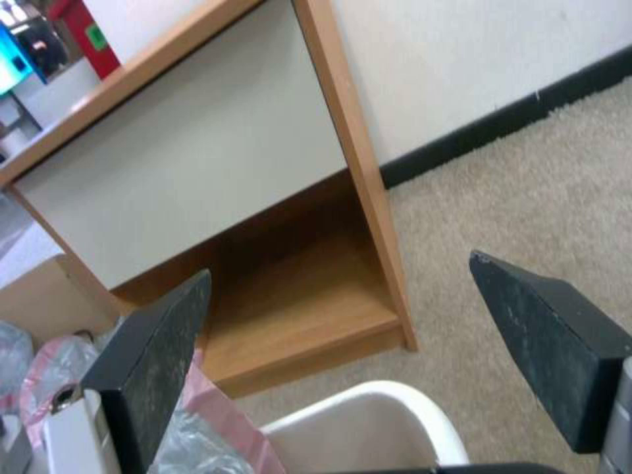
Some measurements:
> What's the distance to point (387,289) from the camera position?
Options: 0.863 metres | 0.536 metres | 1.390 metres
0.536 metres
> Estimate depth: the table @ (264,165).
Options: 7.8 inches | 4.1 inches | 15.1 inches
15.1 inches
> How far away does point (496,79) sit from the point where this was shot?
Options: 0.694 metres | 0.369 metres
0.694 metres
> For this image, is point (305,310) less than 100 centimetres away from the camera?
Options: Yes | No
Yes
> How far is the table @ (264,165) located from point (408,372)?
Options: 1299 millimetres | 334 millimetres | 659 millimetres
334 millimetres
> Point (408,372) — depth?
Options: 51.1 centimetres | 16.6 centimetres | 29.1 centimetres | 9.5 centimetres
51.1 centimetres
